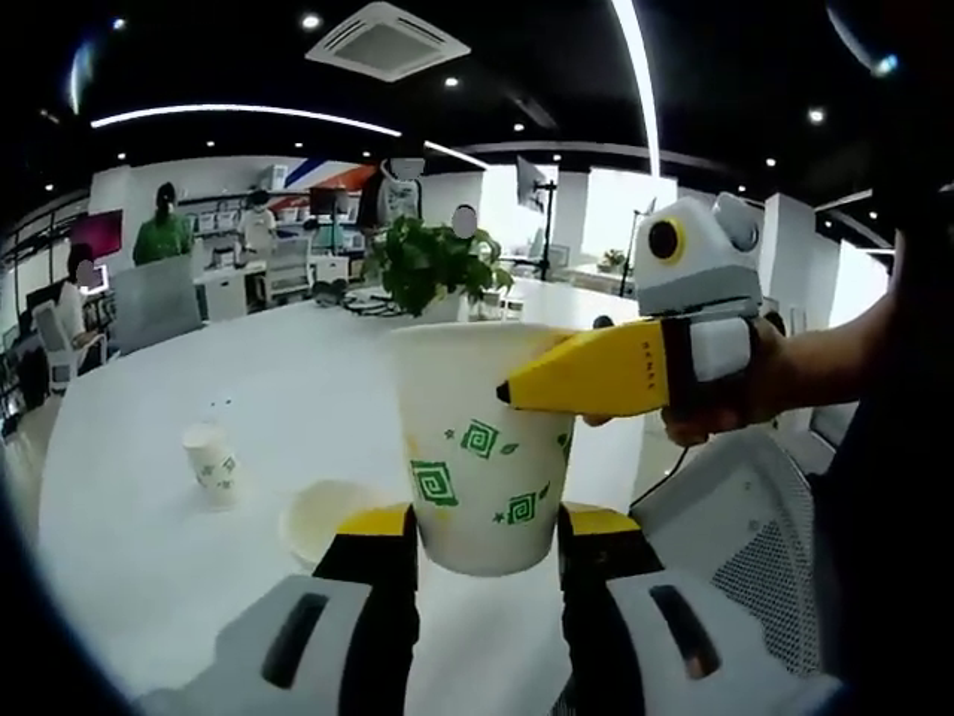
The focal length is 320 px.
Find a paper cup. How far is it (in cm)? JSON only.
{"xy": [485, 461], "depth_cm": 9.0}
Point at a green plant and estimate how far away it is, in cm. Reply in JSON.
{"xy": [425, 261], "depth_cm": 70.1}
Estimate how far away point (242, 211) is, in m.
3.428
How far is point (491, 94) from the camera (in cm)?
302.8
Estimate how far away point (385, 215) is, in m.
1.479
